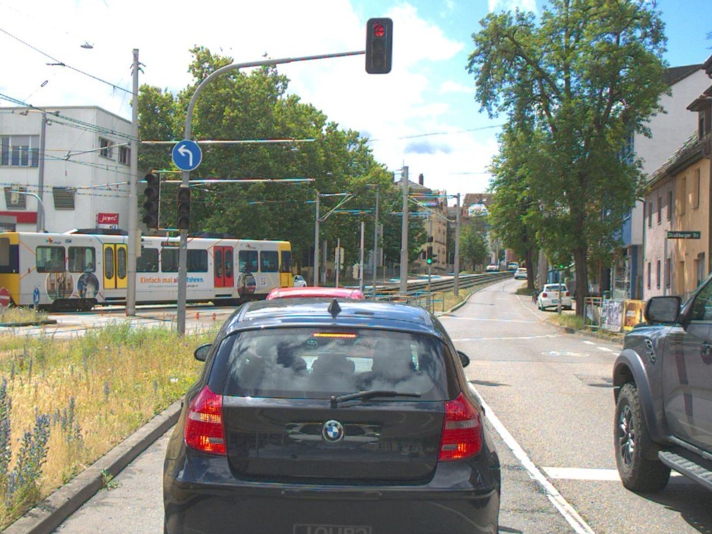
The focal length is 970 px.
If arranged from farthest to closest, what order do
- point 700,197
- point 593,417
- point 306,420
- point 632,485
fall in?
1. point 700,197
2. point 593,417
3. point 632,485
4. point 306,420

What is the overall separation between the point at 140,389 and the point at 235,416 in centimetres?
695

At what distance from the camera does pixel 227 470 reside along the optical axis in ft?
14.4

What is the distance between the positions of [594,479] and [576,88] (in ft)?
104

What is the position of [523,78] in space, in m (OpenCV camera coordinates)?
(6.82, -7.35, 40.04)

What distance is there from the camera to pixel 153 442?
8.73m

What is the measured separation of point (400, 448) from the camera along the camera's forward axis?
4371mm

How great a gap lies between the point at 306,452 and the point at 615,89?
3576 centimetres

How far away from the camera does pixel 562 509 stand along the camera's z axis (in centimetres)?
693

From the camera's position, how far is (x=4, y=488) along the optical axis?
223 inches

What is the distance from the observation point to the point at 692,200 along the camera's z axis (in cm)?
3585

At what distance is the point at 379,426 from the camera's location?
4418 mm

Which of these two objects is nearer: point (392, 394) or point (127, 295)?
point (392, 394)

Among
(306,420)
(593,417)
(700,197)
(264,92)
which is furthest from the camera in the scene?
(264,92)

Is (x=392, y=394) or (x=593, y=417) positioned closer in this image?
(x=392, y=394)

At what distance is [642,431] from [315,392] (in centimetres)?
388

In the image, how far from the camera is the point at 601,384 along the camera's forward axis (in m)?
15.7

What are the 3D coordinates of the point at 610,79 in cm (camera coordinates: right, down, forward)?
(957, -672, 3722)

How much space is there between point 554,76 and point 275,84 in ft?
128

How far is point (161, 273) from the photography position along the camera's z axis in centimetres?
4720

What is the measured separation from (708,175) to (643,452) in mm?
28014

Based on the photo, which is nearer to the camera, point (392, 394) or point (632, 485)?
point (392, 394)

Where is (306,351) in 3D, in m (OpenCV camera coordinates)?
(-0.32, 0.51, 6.13)
